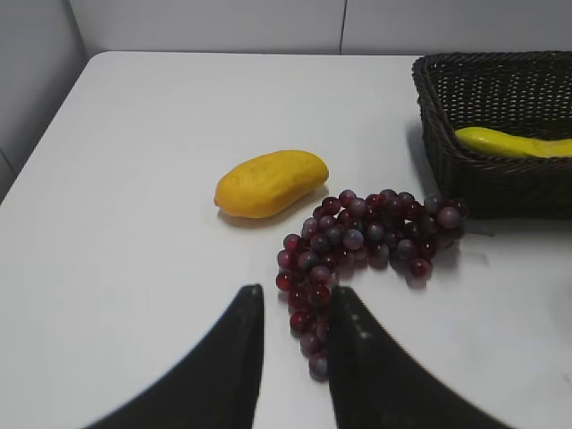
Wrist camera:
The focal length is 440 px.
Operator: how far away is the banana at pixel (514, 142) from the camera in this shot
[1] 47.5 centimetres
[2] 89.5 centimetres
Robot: 1
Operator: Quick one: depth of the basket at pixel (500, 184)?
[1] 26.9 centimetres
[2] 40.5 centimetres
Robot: 2
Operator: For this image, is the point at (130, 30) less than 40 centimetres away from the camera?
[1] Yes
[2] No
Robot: 2
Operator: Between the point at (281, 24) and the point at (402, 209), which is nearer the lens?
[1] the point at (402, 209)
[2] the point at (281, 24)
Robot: 1
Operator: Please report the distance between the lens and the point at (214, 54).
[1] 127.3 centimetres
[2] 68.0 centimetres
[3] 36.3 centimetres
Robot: 2
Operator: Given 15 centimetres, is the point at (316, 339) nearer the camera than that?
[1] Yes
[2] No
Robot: 2
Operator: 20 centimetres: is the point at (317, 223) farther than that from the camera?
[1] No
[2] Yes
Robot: 2
